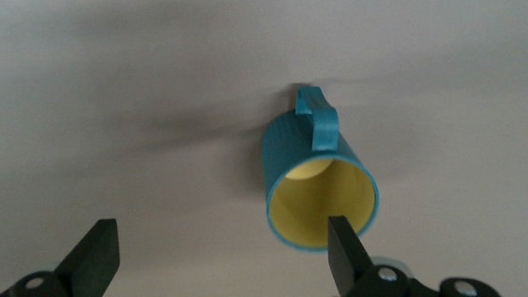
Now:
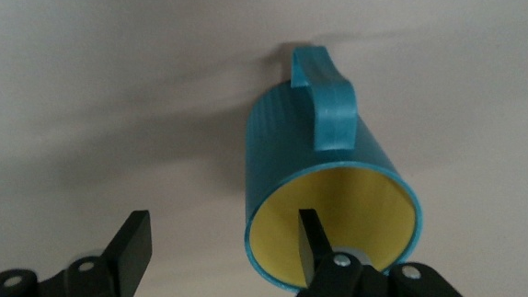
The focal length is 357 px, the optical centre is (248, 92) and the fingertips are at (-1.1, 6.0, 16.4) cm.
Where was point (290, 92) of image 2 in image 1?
[295, 117]
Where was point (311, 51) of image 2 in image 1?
[310, 89]
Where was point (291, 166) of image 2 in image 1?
[297, 159]
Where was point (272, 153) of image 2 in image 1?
[285, 153]
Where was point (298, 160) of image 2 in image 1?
[302, 155]
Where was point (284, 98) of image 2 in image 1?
[291, 121]
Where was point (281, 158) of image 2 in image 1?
[291, 156]
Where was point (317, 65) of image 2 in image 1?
[314, 98]
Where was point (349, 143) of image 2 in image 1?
[333, 147]
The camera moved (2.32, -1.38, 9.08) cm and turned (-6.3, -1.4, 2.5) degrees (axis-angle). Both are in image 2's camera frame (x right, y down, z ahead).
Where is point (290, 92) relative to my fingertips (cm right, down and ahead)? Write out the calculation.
Match in image 1: (295, 117)
Lens distortion: small, but the point shifts too little to triangulate reliably
Estimated depth: about 21.7 cm
Right of the camera = (x - centre x) * depth / focal length = (290 - 248) * 21.7 / 357 = 2.6 cm
Down from the camera = (y - centre y) * depth / focal length = (92 - 92) * 21.7 / 357 = 0.0 cm
From the fingertips = (right, down, depth) - fingertips = (2.6, 0.0, 21.7) - (-1.1, 6.0, 16.4) = (3.7, -6.0, 5.3) cm
Would the fingertips close on that exact spot? no
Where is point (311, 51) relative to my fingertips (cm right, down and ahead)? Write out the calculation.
Match in image 1: (310, 89)
Lens distortion: small
With the camera's turn undone = (310, 89) rotated by (6.3, 1.4, -2.5) degrees = (318, 47)
Parallax in x = 318 - 311 = 7 px, too small to triangulate
Estimated depth: about 20.6 cm
Right of the camera = (x - centre x) * depth / focal length = (311 - 248) * 20.6 / 357 = 3.6 cm
Down from the camera = (y - centre y) * depth / focal length = (51 - 92) * 20.6 / 357 = -2.4 cm
From the fingertips = (right, down, depth) - fingertips = (3.6, -2.4, 20.6) - (-1.1, 6.0, 16.4) = (4.7, -8.4, 4.2) cm
Would the fingertips close on that exact spot? no
